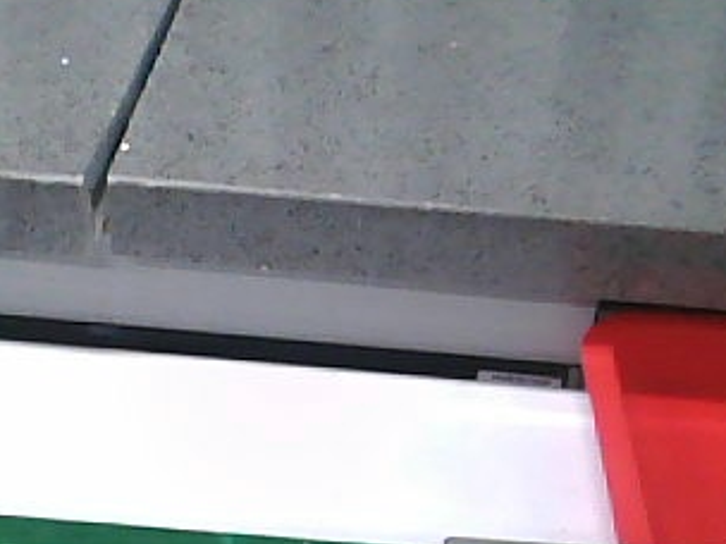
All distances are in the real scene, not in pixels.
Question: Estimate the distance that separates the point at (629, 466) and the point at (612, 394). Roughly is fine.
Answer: As the crow flies, the point at (629, 466) to the point at (612, 394) is 2 in.

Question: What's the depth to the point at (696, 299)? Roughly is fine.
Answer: The distance from the camera to the point at (696, 299) is 20 in.

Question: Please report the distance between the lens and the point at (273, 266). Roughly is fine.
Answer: The camera depth at the point at (273, 266) is 20 in.

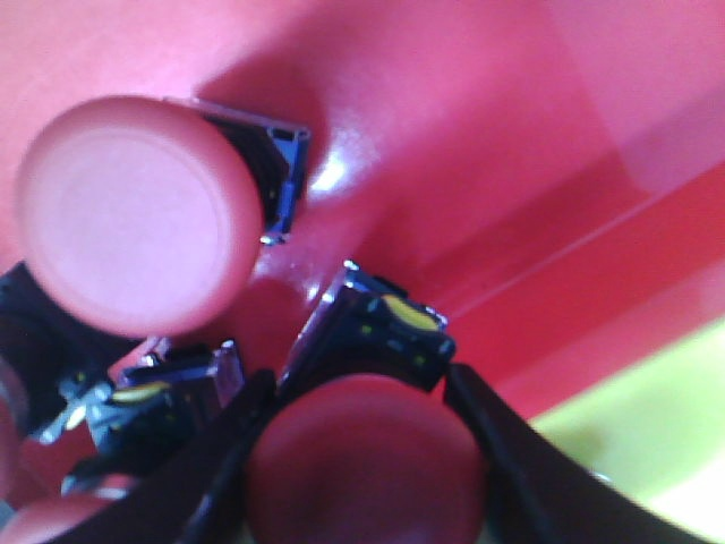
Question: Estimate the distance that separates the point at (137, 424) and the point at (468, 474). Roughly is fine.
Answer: As the crow flies, the point at (137, 424) to the point at (468, 474) is 4 in.

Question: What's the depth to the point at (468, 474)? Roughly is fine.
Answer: The distance from the camera to the point at (468, 474) is 3 in.

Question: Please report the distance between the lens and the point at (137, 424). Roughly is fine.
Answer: The camera depth at the point at (137, 424) is 5 in.

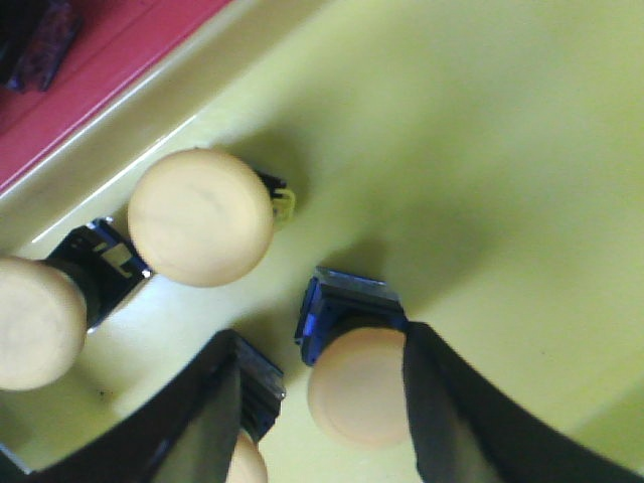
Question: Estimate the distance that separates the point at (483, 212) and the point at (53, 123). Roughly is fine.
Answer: As the crow flies, the point at (483, 212) to the point at (53, 123) is 7 in.

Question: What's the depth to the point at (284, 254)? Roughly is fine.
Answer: The distance from the camera to the point at (284, 254) is 8 in.

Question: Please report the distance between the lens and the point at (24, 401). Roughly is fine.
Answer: The camera depth at the point at (24, 401) is 8 in.

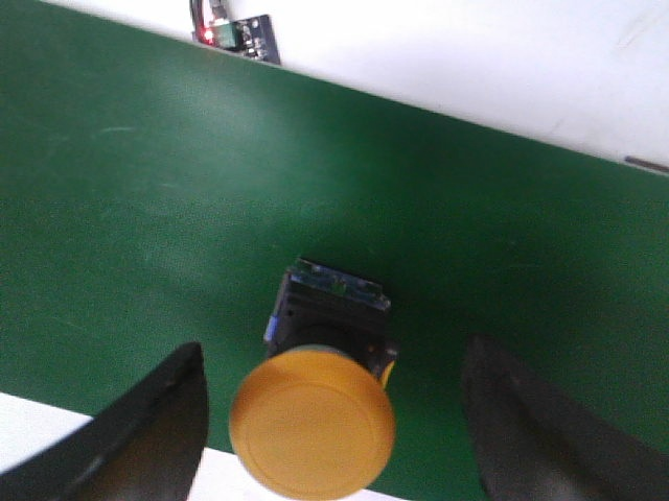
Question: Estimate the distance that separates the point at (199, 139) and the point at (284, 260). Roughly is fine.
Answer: As the crow flies, the point at (199, 139) to the point at (284, 260) is 2 in.

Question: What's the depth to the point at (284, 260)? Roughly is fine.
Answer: The distance from the camera to the point at (284, 260) is 7 in.

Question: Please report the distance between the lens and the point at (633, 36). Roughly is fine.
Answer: The camera depth at the point at (633, 36) is 9 in.

